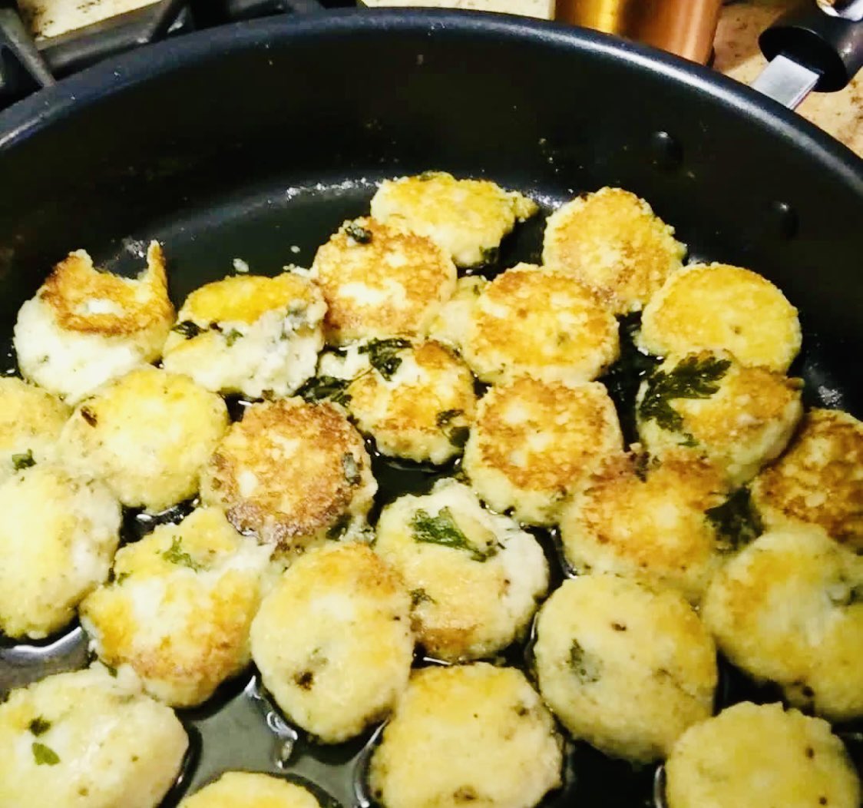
(1) how far away is the chopped parsley flake located at 681,388 from the camera in this shot
Say it as you would aloud.
Solution: Sixteen inches.
(2) Tell me how far into the scene the golden brown crust on gnudi located at 289,471 sits, measured from the camera. Say it as you would aloud.
Solution: Fifteen inches.
(3) Distance of the round cheese dumpling located at 335,640 from the lens? Say it as you would aloud.
Solution: Fourteen inches.
(4) Next: the spot at pixel 602,554 or the spot at pixel 402,131, which is closer to the camera?
Solution: The spot at pixel 602,554.
(5) How far does the spot at pixel 170,61 lie from the point of view of this shot? Say it as you would aloud.
Solution: Sixteen inches.
(6) Along the viewing direction, how far away is the spot at pixel 405,289? Say it as you would aloud.
Solution: Seventeen inches.
